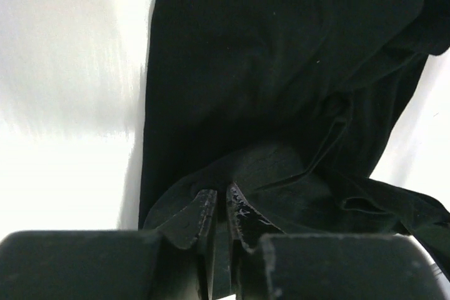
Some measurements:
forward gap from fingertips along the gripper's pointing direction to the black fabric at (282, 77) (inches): 3.0
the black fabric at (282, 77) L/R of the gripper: right
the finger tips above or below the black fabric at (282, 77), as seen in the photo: below
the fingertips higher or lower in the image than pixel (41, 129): lower
